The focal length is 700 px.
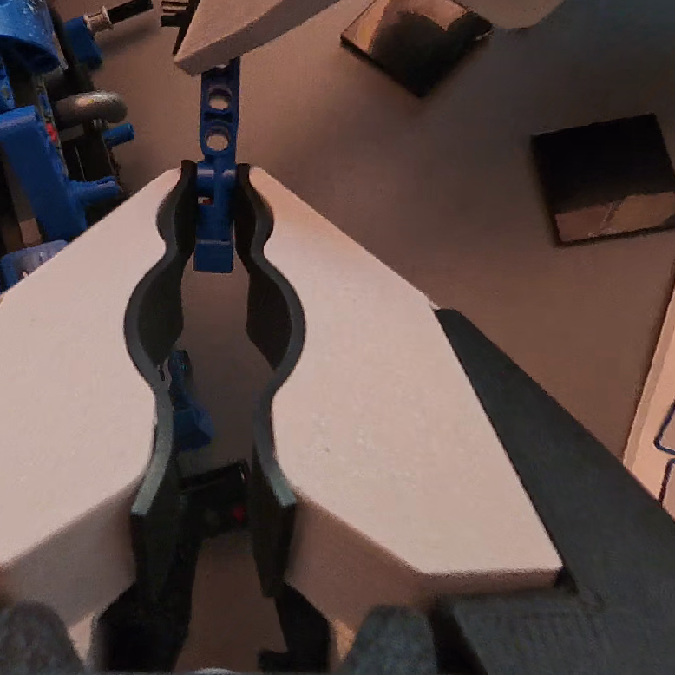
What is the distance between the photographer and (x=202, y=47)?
0.387ft

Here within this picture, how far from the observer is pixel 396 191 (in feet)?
0.663

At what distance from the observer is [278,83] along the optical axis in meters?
0.208

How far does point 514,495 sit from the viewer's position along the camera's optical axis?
0.077 meters

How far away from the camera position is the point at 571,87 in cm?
20.5

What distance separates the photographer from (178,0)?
20.9 centimetres

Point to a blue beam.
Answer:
(216, 136)

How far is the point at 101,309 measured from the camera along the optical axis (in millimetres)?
91

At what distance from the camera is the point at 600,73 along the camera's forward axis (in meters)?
0.205

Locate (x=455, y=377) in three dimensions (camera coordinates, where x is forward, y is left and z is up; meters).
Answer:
(0.089, -0.013, -0.004)
